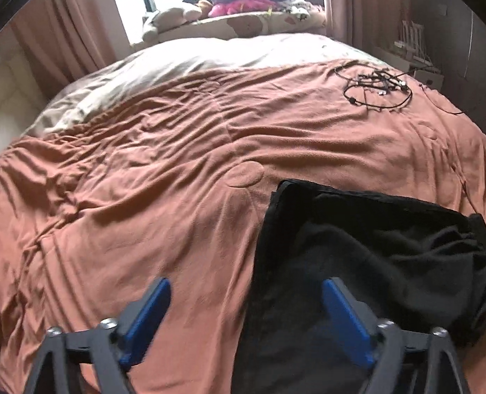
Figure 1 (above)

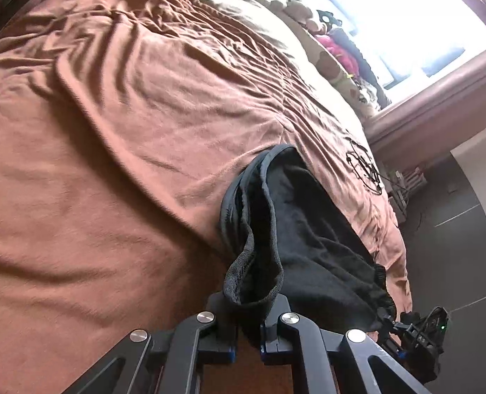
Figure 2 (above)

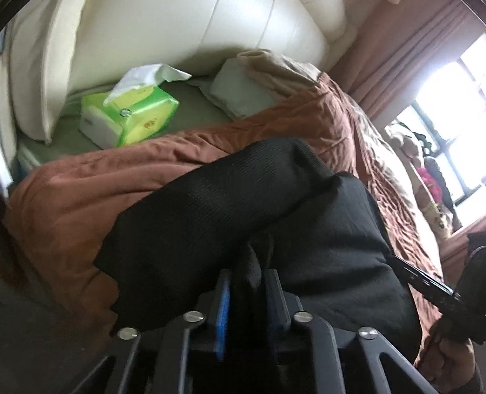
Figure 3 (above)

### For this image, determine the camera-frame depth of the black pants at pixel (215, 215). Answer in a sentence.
From the lens, the black pants at pixel (215, 215) are about 15.1 cm away.

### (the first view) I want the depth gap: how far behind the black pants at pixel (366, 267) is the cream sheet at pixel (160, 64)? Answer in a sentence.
The depth of the cream sheet at pixel (160, 64) minus the depth of the black pants at pixel (366, 267) comes out to 42.1 cm.

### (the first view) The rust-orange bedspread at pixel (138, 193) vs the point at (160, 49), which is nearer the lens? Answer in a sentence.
Measured from the camera, the closer of the rust-orange bedspread at pixel (138, 193) and the point at (160, 49) is the rust-orange bedspread at pixel (138, 193).

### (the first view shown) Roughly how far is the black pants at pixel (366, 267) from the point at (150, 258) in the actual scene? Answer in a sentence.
Between the black pants at pixel (366, 267) and the point at (150, 258), the distance is 24.4 cm.

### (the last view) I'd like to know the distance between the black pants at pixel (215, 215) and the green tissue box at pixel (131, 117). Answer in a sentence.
distance from the black pants at pixel (215, 215) to the green tissue box at pixel (131, 117) is roughly 17.9 cm

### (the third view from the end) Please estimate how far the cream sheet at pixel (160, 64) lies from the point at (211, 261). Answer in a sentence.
Taking depth into account, the cream sheet at pixel (160, 64) and the point at (211, 261) are 70.1 cm apart.

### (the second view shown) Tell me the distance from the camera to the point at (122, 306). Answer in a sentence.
The distance between the lens and the point at (122, 306) is 12.1 cm.

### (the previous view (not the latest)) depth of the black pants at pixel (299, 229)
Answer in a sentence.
The photo places the black pants at pixel (299, 229) at a depth of 22.9 cm.

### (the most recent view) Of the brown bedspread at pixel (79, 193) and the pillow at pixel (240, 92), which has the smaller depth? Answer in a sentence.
Between the brown bedspread at pixel (79, 193) and the pillow at pixel (240, 92), the lens is nearest to the brown bedspread.

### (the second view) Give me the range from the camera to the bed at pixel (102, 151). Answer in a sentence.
Seen from the camera, the bed at pixel (102, 151) lies at a depth of 16.5 cm.

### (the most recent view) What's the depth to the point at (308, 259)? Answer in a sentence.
The range from the camera to the point at (308, 259) is 12.6 cm.

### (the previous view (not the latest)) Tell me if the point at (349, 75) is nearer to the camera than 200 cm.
yep

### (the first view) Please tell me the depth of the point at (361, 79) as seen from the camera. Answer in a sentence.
The distance from the camera to the point at (361, 79) comes out to 47.7 cm.

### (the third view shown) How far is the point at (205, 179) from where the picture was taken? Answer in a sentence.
The point at (205, 179) has a depth from the camera of 17.0 cm.

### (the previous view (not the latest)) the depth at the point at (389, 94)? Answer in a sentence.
The distance from the camera to the point at (389, 94) is 150.8 cm.

